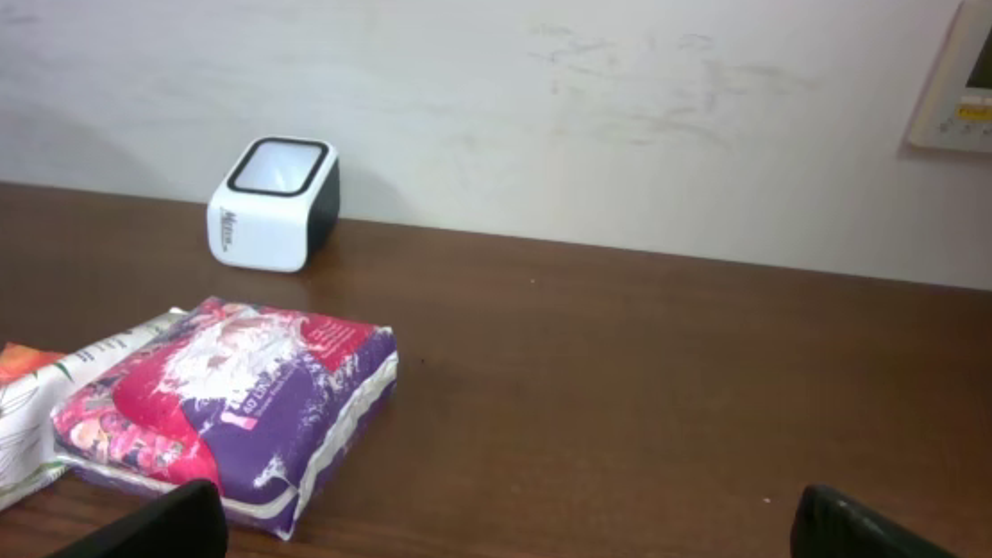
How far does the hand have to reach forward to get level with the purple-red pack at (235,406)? approx. 6.1 in
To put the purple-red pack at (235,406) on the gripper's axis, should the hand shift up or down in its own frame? down
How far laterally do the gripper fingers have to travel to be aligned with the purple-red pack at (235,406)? left 5.1 in
